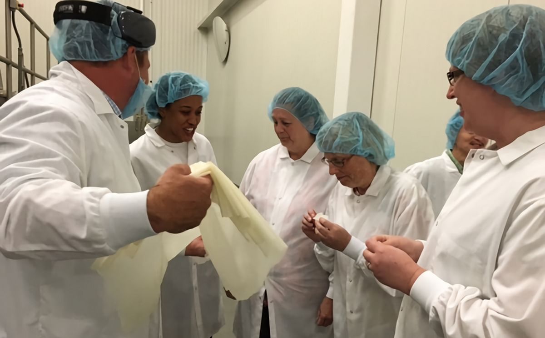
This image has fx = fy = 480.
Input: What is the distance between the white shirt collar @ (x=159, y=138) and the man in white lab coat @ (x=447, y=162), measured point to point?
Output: 4 feet
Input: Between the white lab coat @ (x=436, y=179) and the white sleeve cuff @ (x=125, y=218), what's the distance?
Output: 4 feet
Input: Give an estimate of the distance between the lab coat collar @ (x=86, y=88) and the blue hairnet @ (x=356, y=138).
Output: 3 feet
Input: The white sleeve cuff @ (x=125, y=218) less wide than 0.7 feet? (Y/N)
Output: Y
